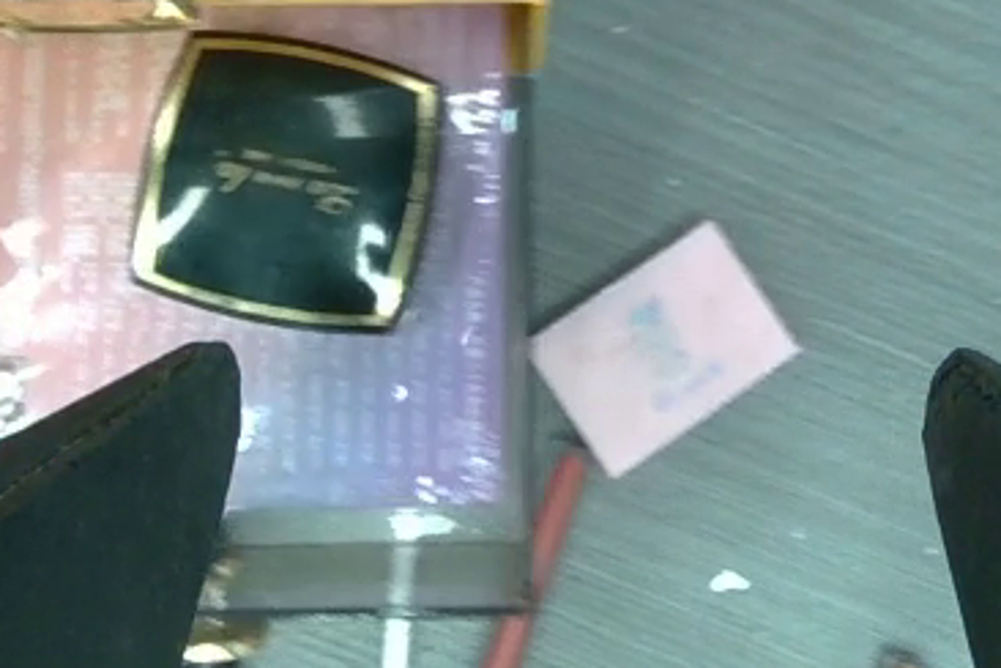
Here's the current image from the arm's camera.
**Someone wants to drag the black gold-rimmed compact to the pink square. Do they drag it right or left in the picture?
1: right 2: left**
1

**Going by the picture alone, is the black gold-rimmed compact up or down from the pink square? Choose one.
1: down 2: up**
2

**Does the black gold-rimmed compact span more than 100 mm in width?
1: No 2: Yes**
1

